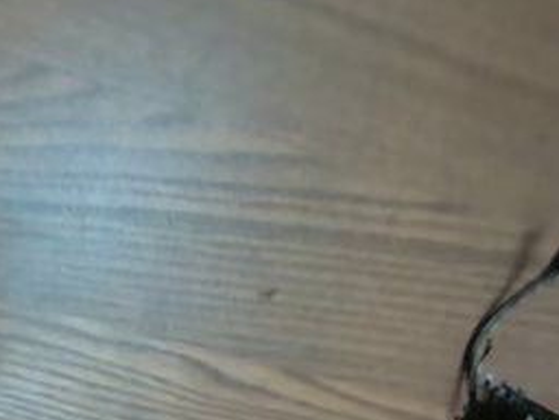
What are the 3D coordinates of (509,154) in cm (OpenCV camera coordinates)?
(14.4, -3.7, 49.0)

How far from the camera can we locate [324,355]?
418mm

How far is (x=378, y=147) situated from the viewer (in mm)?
441

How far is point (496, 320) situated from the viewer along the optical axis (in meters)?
0.479

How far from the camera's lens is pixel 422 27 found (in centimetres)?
46.0

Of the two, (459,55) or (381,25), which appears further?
(459,55)

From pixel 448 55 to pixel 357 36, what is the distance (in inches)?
2.65

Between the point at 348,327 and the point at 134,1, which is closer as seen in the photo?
the point at 134,1

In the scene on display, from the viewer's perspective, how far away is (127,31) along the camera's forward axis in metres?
0.365

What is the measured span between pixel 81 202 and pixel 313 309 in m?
0.146

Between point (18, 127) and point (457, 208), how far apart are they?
27.2 cm

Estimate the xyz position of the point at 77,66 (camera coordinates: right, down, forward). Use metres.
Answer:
(-0.103, -0.074, 0.352)

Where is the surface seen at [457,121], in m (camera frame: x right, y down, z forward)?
(0.108, -0.056, 0.470)

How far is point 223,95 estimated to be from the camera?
39.2 cm

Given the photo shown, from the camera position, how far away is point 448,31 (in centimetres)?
47.0

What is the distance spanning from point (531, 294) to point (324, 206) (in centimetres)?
16.0

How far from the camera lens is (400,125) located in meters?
0.449

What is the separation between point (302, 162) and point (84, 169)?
12.8 cm

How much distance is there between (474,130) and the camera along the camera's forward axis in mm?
477

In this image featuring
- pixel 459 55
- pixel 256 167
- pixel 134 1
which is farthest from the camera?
pixel 459 55

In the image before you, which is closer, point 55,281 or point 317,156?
point 55,281

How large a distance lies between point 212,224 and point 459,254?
6.52 inches

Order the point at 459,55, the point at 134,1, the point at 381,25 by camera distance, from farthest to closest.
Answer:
the point at 459,55
the point at 381,25
the point at 134,1
